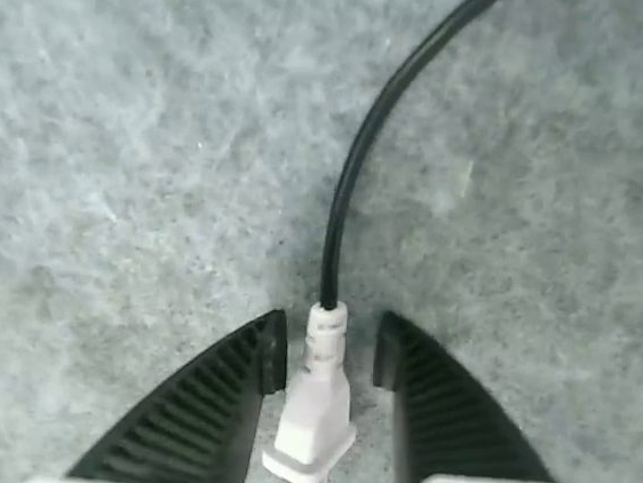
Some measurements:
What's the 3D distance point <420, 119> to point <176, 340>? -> 7.6 cm
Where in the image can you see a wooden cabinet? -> I don't see a wooden cabinet.
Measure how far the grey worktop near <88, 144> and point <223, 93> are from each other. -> 3.0 cm
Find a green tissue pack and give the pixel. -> I don't see the green tissue pack anywhere in the frame.
